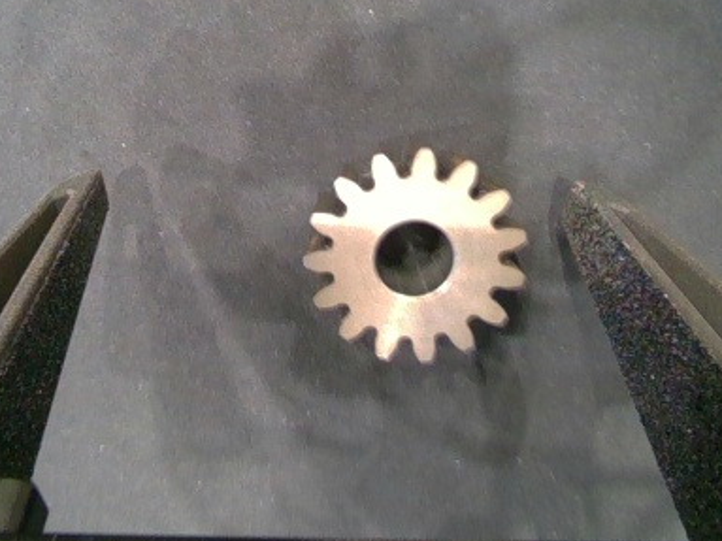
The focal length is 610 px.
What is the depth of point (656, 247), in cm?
10.1
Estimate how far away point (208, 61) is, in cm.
13.7
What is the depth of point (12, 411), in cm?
8.1
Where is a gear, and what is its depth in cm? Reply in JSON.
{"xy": [411, 255], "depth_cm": 13.9}
